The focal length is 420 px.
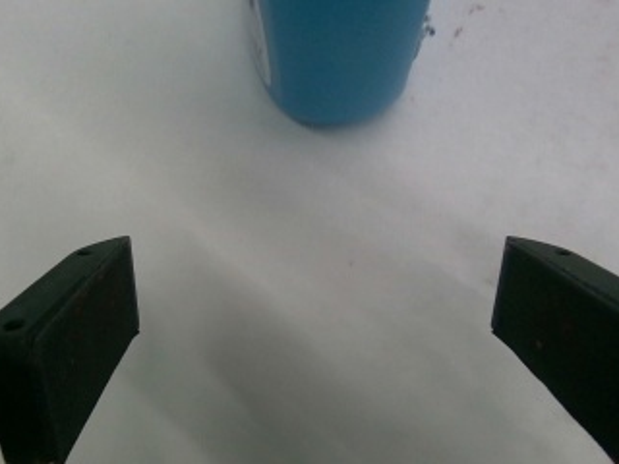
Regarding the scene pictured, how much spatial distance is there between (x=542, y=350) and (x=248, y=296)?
7.3cm

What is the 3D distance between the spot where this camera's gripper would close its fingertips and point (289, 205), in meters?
0.022

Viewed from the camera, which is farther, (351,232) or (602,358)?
(351,232)

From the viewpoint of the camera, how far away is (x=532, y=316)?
8.5 cm

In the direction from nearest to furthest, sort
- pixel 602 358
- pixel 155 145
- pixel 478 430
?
pixel 602 358
pixel 478 430
pixel 155 145

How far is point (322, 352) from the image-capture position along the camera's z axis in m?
0.117

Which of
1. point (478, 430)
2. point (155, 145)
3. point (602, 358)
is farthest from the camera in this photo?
point (155, 145)

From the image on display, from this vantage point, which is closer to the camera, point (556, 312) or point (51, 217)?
point (556, 312)

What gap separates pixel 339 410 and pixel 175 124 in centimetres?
10.2

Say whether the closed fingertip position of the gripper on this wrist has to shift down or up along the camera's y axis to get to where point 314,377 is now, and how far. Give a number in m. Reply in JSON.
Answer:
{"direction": "down", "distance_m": 0.033}

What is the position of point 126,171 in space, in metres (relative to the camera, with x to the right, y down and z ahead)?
(-0.060, -0.020, 0.133)

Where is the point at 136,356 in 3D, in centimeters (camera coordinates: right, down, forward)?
(-5.0, 3.6, 11.8)

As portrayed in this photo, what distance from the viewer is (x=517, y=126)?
133mm

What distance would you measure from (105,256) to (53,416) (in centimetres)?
3.0

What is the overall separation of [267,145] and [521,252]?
0.079 m

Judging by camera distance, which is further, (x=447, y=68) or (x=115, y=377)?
(x=447, y=68)

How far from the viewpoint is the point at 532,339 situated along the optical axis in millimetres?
85

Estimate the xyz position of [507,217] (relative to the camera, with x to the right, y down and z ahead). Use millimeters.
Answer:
(57, -4, 126)

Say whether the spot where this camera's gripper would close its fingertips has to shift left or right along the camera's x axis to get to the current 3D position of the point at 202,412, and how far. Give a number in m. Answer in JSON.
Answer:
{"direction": "left", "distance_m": 0.029}

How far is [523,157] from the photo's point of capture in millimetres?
130

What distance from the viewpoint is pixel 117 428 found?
113 mm

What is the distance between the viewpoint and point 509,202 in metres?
0.127

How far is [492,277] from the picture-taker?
0.399 feet

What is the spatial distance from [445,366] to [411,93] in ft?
0.272

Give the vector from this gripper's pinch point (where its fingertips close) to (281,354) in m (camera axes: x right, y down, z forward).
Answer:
(-0.008, 0.028, 0.004)

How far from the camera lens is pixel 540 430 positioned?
4.36 inches
